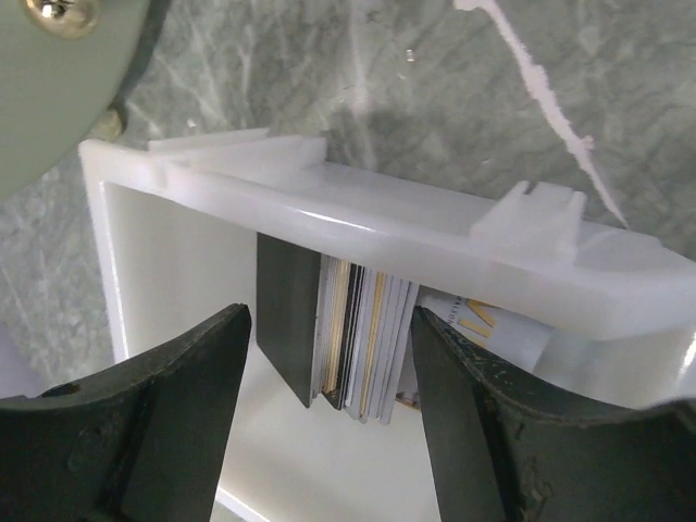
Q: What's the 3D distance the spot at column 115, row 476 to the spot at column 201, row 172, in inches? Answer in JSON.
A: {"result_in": 2.7}
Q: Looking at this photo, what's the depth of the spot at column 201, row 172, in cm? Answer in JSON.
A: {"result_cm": 10.4}
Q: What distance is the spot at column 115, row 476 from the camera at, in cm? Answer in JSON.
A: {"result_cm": 6.5}
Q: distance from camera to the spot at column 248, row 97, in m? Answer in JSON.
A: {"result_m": 0.184}
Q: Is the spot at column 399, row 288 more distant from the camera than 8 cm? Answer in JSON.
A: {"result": true}
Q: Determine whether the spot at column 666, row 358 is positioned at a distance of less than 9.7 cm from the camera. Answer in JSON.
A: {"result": false}
